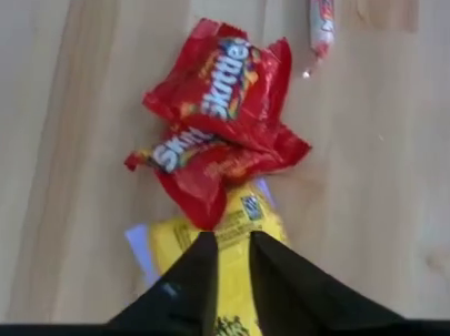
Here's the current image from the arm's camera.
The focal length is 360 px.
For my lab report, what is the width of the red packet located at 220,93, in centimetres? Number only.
6.3
